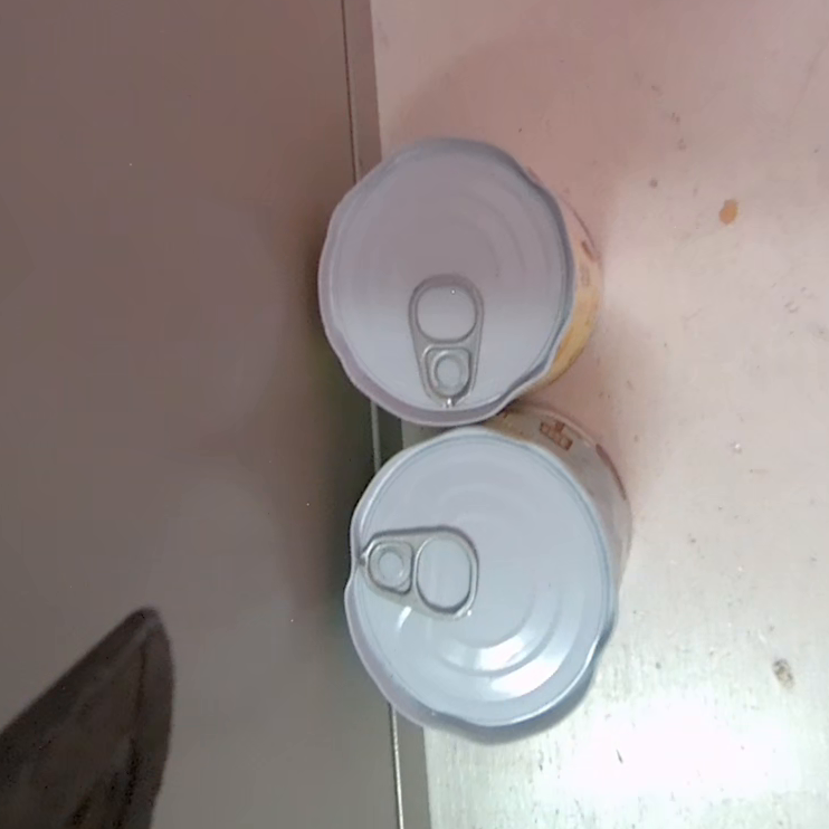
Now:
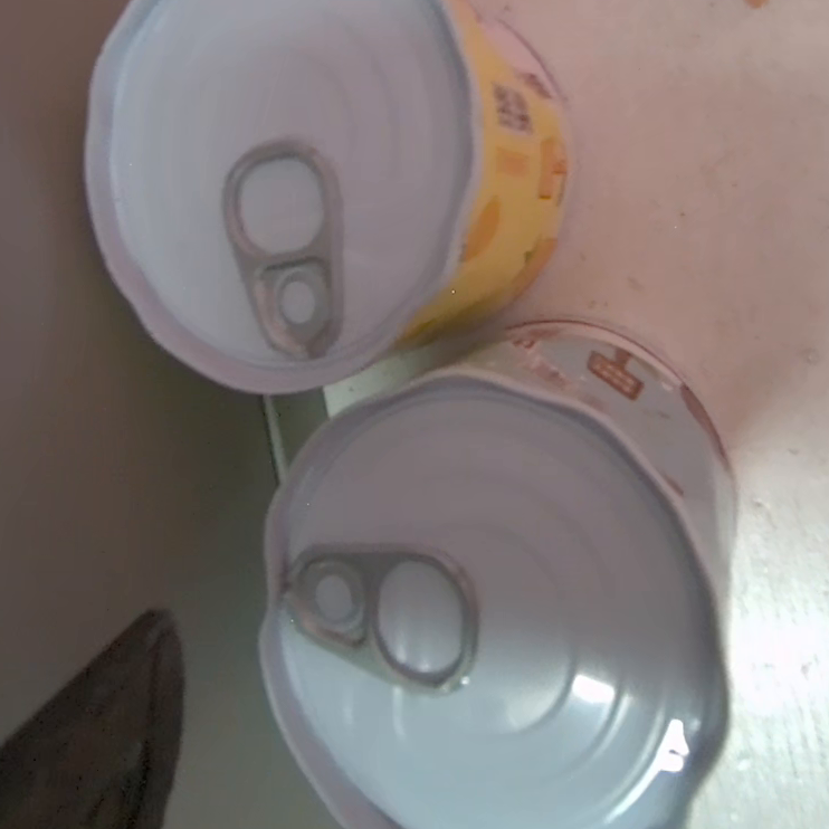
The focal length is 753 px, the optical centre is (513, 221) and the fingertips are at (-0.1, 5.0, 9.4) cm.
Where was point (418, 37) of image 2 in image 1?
[544, 232]
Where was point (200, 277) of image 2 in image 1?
[385, 347]
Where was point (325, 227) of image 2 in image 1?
[472, 331]
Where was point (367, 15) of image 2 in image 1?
[514, 212]
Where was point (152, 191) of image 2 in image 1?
[359, 290]
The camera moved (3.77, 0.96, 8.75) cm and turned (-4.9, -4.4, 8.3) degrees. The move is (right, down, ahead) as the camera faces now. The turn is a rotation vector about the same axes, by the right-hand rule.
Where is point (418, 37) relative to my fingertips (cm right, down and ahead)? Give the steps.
In image 1: (544, 232)
Lens distortion: small
Without the rotation = (544, 232) rotated by (4.9, 4.4, -8.3) degrees = (599, 159)
Shift in x = 599 - 418 = 181 px
Pixels from centre = 599 - 513 = 86 px
Depth = (focal length * move right - pixels from centre * move ahead) / shift = (753 * 3.77 - 86 * 8.75) / 181 = (2838.81 - 752.5) / 181 = 2086.31 / 181 = 11.5 cm
Right of the camera ~ -1.5 cm
Down from the camera ~ -2.6 cm
From the fingertips = (right, down, depth) - fingertips = (-1.5, -2.6, 11.5) - (-0.1, 5.0, 9.4) = (-1.4, -7.6, 2.1) cm
Would the fingertips close on that exact spot? no
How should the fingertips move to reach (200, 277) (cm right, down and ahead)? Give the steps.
In image 1: (385, 347)
Lens distortion: small
Without the rotation = (385, 347) rotated by (4.9, 4.4, -8.3) degrees = (459, 294)
Shift in x = 459 - 200 = 259 px
Pixels from centre = 459 - 513 = -54 px
Depth = (focal length * move right - pixels from centre * move ahead) / shift = (753 * 3.77 - (-54) * 8.75) / 259 = (2838.81 - (-472.5)) / 259 = 3311.31 / 259 = 12.8 cm
Right of the camera = (x - centre x) * depth / focal length = (200 - 513) * 12.8 / 753 = -5.3 cm
Down from the camera = (y - centre y) * depth / focal length = (277 - 221) * 12.8 / 753 = 1.0 cm
From the fingertips = (right, down, depth) - fingertips = (-5.3, 1.0, 12.8) - (-0.1, 5.0, 9.4) = (-5.2, -4.0, 3.4) cm
Would the fingertips close on that exact spot? no
